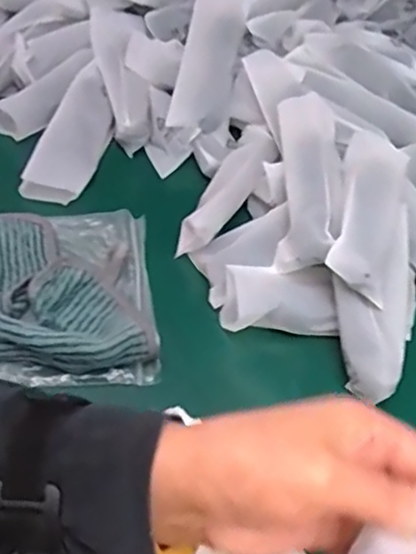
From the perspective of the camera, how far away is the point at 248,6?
580 millimetres

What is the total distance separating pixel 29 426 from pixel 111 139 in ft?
1.11

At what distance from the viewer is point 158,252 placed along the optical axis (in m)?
0.56

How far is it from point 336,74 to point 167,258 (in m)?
0.23

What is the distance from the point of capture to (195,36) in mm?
558

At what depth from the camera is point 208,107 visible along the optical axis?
1.792 ft

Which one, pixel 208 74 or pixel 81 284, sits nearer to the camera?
pixel 81 284

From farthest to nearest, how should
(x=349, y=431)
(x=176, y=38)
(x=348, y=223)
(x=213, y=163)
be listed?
(x=176, y=38) → (x=213, y=163) → (x=348, y=223) → (x=349, y=431)

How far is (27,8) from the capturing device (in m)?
0.58

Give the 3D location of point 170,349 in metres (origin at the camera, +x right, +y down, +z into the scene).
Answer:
(-0.033, 0.064, 0.567)

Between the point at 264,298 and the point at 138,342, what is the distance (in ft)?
0.31

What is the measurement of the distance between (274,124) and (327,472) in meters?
0.35

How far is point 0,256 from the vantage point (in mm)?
492

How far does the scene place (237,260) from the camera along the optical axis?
1.584ft

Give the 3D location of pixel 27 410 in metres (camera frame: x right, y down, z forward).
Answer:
(-0.084, 0.062, 0.302)

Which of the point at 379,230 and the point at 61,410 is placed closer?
the point at 61,410

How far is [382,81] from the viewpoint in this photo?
590mm

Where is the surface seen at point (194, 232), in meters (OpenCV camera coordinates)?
(-0.010, -0.034, 0.490)

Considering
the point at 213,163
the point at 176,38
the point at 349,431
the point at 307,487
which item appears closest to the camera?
the point at 307,487

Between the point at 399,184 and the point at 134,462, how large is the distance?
314mm

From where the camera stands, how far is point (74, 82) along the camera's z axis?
577 millimetres

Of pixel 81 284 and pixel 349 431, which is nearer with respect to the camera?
pixel 349 431
